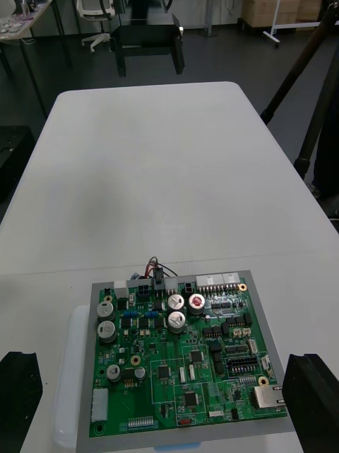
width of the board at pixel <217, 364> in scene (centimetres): 17.1
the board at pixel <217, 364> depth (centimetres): 26.5
